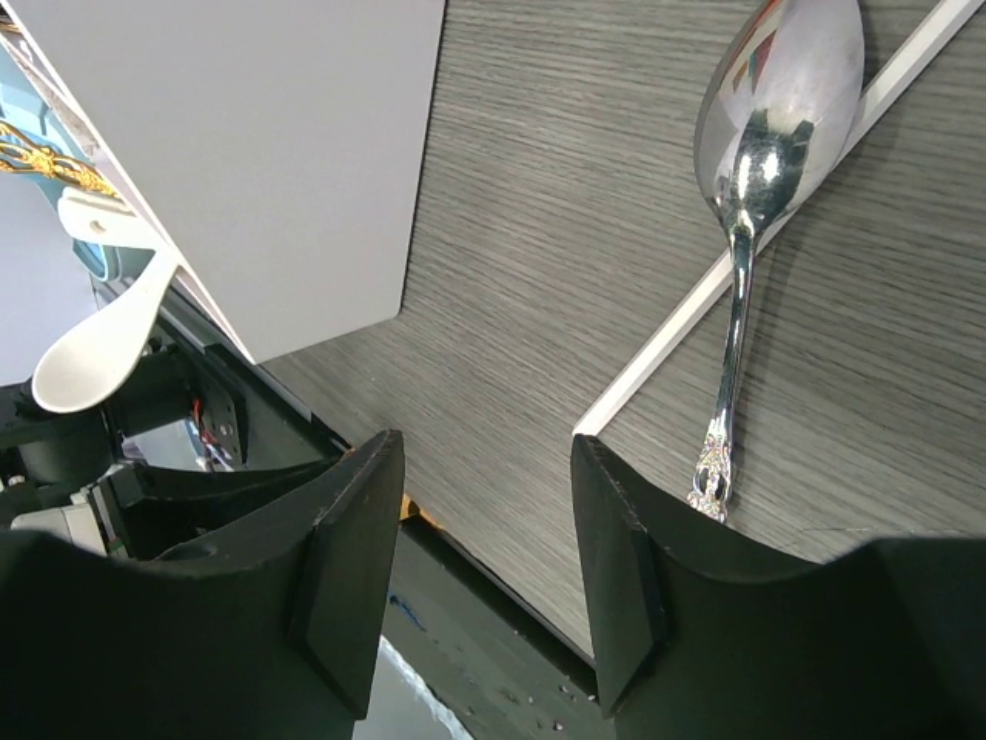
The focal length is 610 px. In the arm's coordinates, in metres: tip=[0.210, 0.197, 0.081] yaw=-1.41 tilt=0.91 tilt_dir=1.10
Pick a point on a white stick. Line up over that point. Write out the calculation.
White stick: at (926, 53)
Spot straight below the gripper: (630, 375)
Offset right in the picture: about 0.061 m
Offset up in the picture: about 0.086 m
Picture right, in the arm's axes = (cos(yaw), sin(yaw)) = (cos(-1.41), sin(-1.41)) = (0.160, -0.987)
Picture up, in the arm's axes = (-sin(yaw), cos(yaw)) = (0.987, 0.160)
Move = offset right * picture right + offset up * picture up = 0.061 * (0.160, -0.987) + 0.086 * (0.987, 0.160) = (0.095, -0.046) m
Goal = tip + move = (0.210, 0.197) + (0.095, -0.046) = (0.305, 0.151) m
Length of the move = sqrt(0.095^2 + (-0.046)^2) = 0.106 m
Lined up to begin with (within 0.02 m)? 0.106 >= 0.02, so no
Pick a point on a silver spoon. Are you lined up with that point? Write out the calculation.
Silver spoon: at (781, 99)
Spot straight below the gripper: (630, 375)
Offset right in the picture: about 0.037 m
Offset up in the picture: about 0.079 m
Picture right, in the arm's axes = (cos(yaw), sin(yaw)) = (cos(-1.41), sin(-1.41)) = (0.160, -0.987)
Picture up, in the arm's axes = (-sin(yaw), cos(yaw)) = (0.987, 0.160)
Move = offset right * picture right + offset up * picture up = 0.037 * (0.160, -0.987) + 0.079 * (0.987, 0.160) = (0.084, -0.024) m
Goal = tip + move = (0.210, 0.197) + (0.084, -0.024) = (0.294, 0.173) m
Length of the move = sqrt(0.084^2 + (-0.024)^2) = 0.087 m
Lined up (within 0.02 m)? 0.087 >= 0.02, so no
